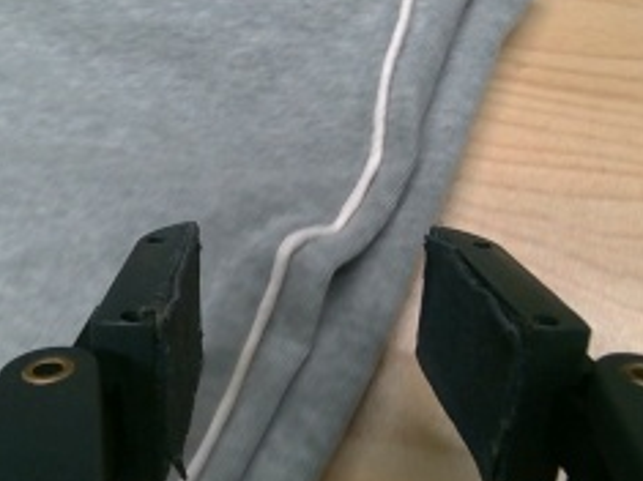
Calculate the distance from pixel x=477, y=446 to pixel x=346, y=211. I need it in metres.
I get 0.064 m.
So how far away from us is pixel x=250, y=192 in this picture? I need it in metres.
0.141 m or so.
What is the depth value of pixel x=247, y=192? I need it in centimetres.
It's 14.1 cm away.
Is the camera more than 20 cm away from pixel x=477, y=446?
No
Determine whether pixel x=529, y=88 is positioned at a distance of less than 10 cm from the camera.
No
